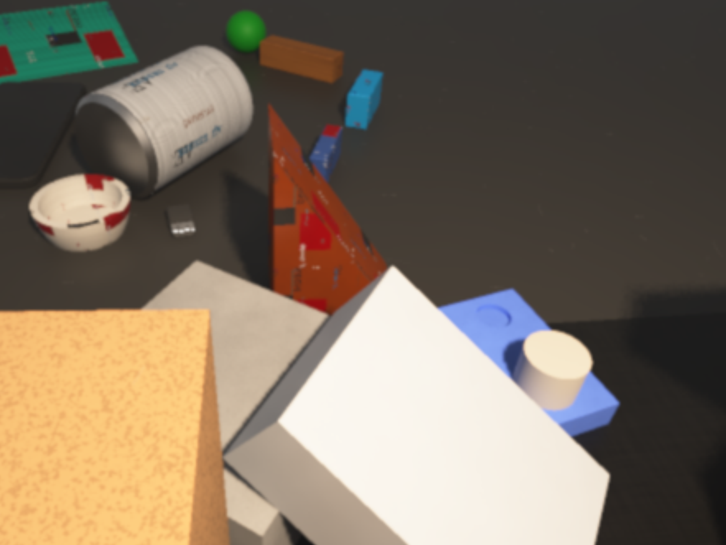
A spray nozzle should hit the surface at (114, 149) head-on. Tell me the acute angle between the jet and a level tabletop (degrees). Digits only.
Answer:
0
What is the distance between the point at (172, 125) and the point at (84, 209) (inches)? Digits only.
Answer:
3.2
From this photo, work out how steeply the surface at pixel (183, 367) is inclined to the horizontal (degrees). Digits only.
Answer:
0
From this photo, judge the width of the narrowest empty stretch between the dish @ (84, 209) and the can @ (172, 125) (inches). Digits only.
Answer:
0.3
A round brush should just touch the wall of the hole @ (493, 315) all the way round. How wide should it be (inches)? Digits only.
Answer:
0.7
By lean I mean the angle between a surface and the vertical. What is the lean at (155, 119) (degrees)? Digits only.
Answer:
41
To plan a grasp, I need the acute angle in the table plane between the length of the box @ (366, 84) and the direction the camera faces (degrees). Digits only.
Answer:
9
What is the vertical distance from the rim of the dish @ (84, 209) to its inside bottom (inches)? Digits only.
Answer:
0.7
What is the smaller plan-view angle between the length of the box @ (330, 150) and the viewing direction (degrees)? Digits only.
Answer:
6
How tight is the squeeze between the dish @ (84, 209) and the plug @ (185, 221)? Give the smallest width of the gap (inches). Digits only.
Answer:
0.9
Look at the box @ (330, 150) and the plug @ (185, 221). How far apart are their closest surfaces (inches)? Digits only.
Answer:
3.4
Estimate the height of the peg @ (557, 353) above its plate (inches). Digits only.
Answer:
0.9
